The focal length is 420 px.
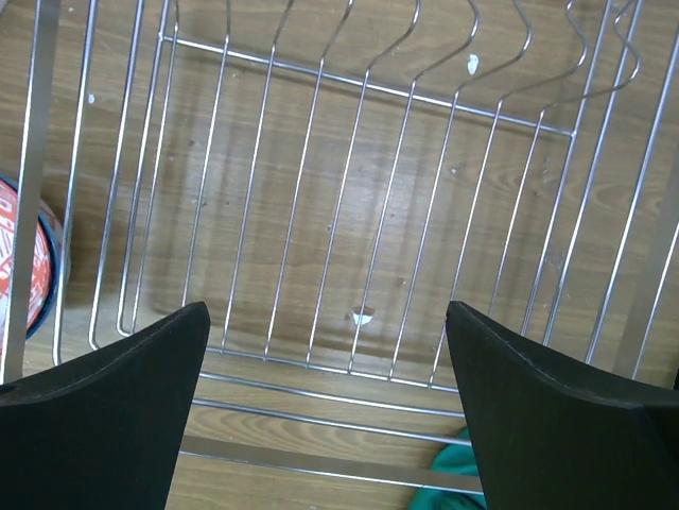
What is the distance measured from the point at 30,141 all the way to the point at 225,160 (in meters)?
0.130

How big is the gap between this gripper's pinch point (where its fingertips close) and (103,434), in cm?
7.9

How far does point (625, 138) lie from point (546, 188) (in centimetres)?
7.1

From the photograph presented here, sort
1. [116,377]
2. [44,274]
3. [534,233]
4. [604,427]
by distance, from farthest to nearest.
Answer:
[534,233] > [44,274] > [116,377] > [604,427]

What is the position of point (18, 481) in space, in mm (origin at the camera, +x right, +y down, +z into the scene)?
(-51, 35, 65)

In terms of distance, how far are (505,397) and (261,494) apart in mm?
300

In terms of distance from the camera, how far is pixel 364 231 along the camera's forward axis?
1.012 feet

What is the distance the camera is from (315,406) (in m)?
0.324

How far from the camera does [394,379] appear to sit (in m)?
0.322

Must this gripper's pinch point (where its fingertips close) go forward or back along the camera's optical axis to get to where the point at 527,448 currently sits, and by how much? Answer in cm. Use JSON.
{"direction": "back", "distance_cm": 6.4}

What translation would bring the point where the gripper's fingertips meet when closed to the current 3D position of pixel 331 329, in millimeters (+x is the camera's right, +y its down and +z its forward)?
(-2, 35, 167)

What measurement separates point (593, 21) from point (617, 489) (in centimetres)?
34.5

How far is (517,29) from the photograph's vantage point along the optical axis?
11.70 inches

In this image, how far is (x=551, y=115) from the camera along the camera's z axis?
30.7 centimetres

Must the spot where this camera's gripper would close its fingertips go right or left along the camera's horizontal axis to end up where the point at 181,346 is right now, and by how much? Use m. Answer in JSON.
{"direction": "left", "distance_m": 0.043}

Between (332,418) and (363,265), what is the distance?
0.123m

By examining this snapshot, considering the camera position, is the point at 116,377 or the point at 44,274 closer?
the point at 116,377

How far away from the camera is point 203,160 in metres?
0.294

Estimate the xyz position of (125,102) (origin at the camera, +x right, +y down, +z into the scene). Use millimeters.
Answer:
(-135, -96, 257)

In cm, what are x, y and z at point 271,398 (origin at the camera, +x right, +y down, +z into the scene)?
(-5.5, 10.9, 32.1)

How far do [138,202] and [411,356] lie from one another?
9.12 inches

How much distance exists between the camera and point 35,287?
0.755 feet

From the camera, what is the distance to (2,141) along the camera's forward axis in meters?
0.282

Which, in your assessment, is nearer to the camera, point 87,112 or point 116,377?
point 116,377

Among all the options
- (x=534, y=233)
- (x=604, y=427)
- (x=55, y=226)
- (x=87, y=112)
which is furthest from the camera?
(x=534, y=233)

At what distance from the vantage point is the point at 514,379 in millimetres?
91

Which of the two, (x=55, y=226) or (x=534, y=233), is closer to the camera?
(x=55, y=226)
